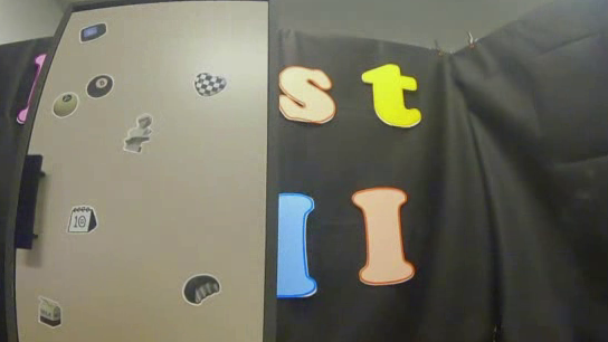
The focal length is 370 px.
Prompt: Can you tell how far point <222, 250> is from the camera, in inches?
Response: 16.3

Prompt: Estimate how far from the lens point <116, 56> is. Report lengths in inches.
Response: 18.6

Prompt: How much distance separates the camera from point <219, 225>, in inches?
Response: 16.7

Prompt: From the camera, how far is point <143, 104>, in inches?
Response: 17.9

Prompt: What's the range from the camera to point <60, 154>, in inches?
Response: 16.2

